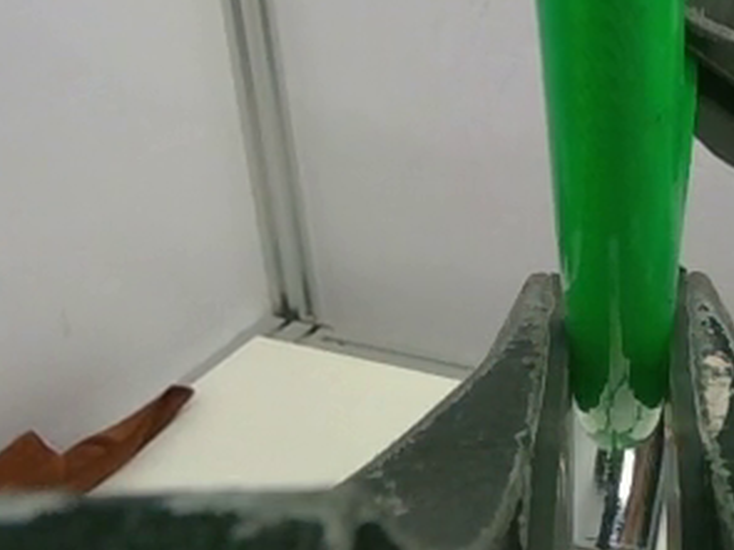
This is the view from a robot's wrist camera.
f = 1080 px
Q1. What's the range from the camera to point (18,441)? No need to be exact.
A1. Roughly 807 mm.

Q2. How far does point (78,65) sit from point (339,100)? No need to be exact.
A2. ~203 mm

Q3. I want to know how far point (48,23) is from the camera. No need to be exact.
A3. Close to 781 mm.

